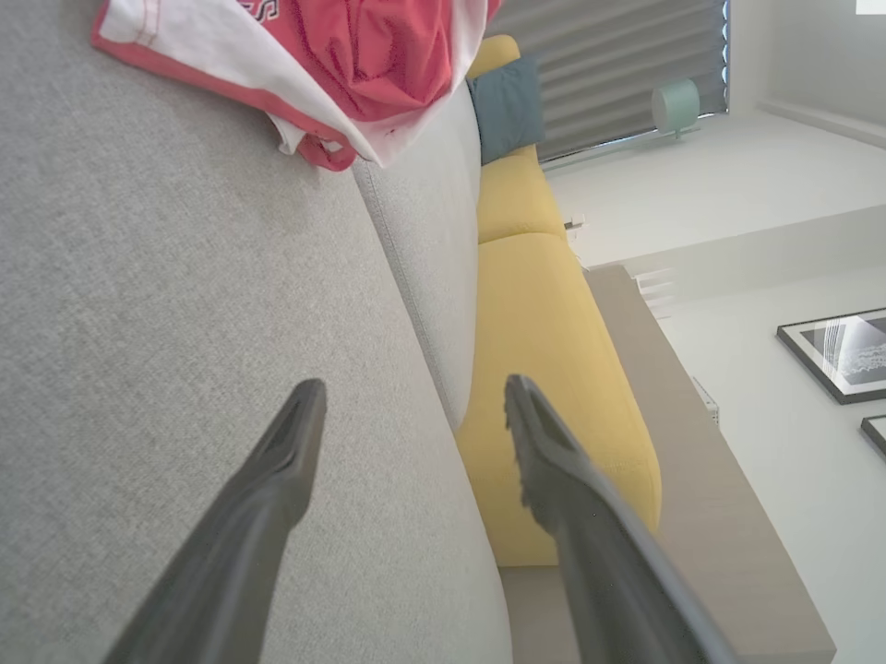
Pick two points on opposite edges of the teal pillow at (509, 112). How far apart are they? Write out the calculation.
Actual size ≈ 43.0 cm
Edges: (501, 67), (516, 148)
Apparent size = √((516 − 501)² + (148 − 67)²) = 82 px
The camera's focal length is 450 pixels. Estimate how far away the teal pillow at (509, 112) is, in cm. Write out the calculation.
Distance from the camera = focal length × actual size / apparent size = 450 × 43.0 / 82 = 236.0 cm
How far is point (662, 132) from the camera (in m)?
2.912
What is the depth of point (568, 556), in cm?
7.2
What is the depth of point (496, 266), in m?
1.499
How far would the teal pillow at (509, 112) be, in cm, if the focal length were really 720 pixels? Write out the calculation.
Distance from the camera = focal length × actual size / apparent size = 720 × 43.0 / 82 = 377.6 cm
